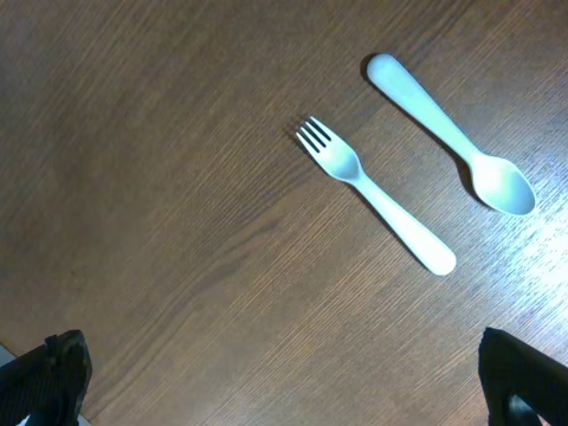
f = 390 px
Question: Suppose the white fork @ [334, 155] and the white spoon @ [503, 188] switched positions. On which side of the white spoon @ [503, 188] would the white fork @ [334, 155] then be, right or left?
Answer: Right

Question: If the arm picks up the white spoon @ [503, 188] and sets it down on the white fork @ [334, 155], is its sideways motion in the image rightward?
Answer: No

